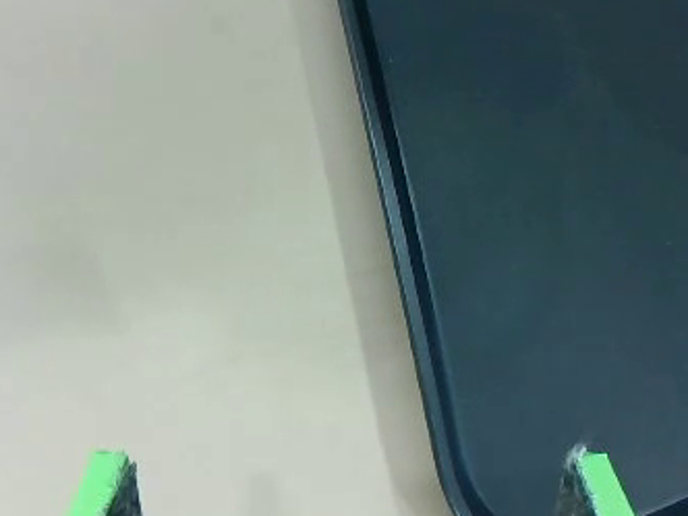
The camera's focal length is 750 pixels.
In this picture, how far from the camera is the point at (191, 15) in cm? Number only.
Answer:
25.3
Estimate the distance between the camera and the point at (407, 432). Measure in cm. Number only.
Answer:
24.7
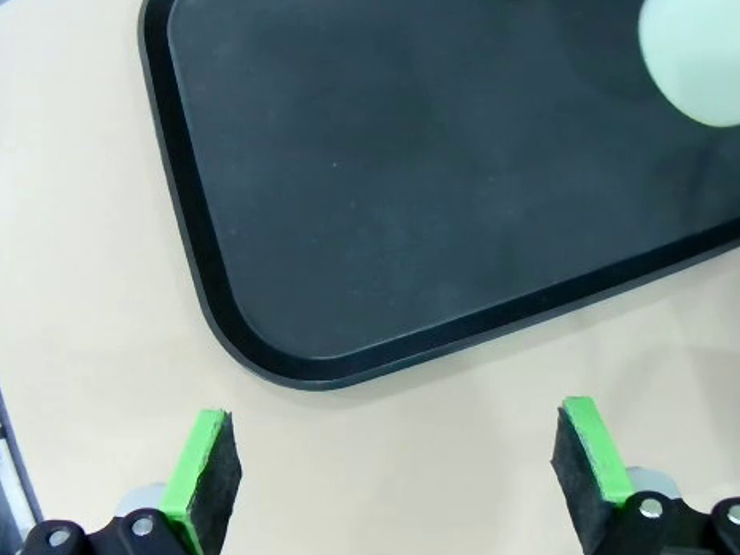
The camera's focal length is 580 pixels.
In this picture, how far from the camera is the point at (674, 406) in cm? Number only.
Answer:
26.7
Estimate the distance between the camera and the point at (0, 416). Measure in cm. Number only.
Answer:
109.9
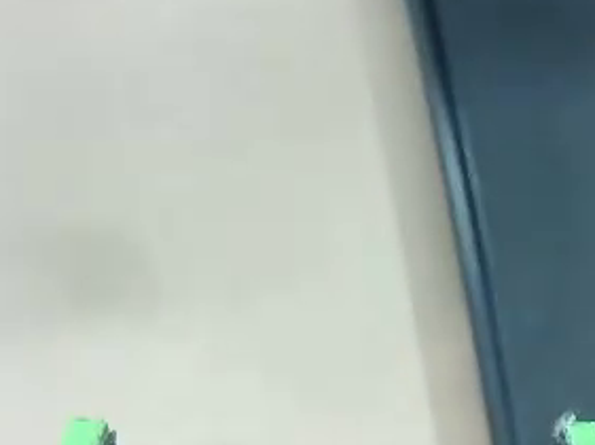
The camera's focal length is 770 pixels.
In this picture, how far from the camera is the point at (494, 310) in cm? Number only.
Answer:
23.6
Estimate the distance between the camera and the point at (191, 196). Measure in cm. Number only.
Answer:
22.6
